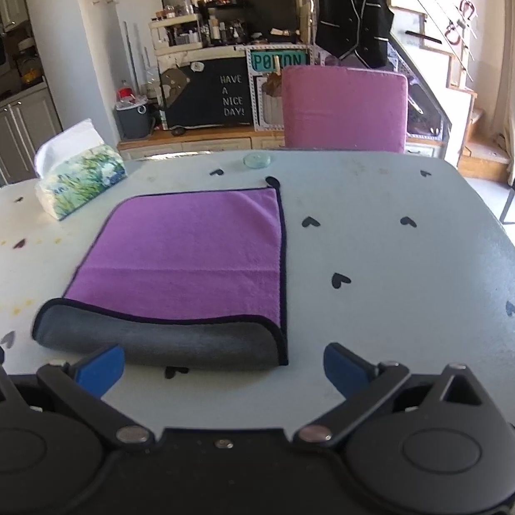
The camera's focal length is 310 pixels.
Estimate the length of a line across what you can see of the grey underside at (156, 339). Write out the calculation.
Real size ≈ 4.5 cm
Opposite edges: (154, 366), (158, 324)
Apparent size = sqrt((158 - 154)^2 + (366 - 324)^2) = 42 px
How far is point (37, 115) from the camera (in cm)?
191.4
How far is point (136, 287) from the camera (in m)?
0.384
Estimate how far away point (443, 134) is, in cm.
167.3
